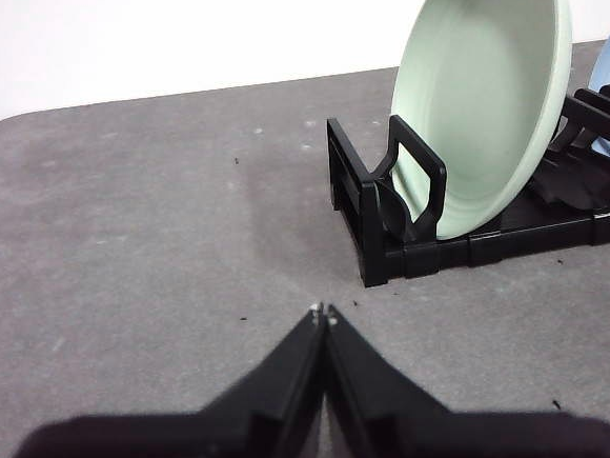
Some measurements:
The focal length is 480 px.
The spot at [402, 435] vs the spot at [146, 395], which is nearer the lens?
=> The spot at [402, 435].
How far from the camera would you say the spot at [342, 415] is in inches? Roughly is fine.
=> Approximately 4 inches.
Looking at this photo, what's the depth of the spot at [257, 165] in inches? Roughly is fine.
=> Approximately 20 inches.
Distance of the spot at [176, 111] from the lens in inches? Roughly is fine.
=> Approximately 26 inches.
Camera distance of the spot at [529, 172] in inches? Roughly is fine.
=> Approximately 10 inches.
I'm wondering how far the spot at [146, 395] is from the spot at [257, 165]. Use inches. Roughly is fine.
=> Approximately 11 inches.
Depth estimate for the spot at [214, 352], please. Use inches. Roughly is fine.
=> Approximately 12 inches.
